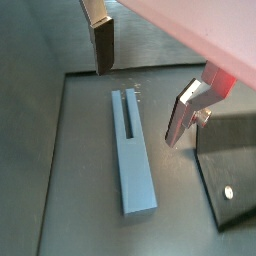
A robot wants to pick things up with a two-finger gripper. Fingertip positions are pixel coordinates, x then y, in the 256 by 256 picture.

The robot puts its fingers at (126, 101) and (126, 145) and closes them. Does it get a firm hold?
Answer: No

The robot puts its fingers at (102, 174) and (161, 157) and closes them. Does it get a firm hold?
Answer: Yes

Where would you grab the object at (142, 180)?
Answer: [[109, 147], [150, 141]]

